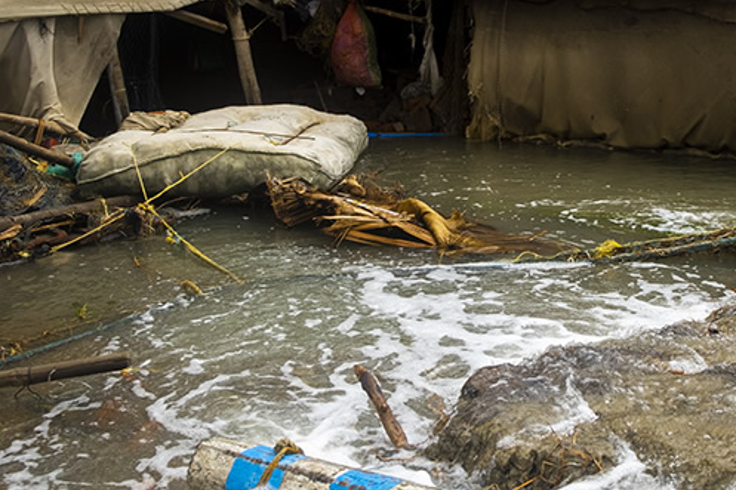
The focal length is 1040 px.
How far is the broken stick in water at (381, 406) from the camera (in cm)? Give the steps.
Edges: (360, 364), (403, 447)
True size ~ 36.6 cm
Apparent size = sqrt((403 - 360)**2 + (447 - 364)**2) = 93 px
Depth = focal length * true size / apparent size = 1040 * 36.6 / 93 = 409.3 cm
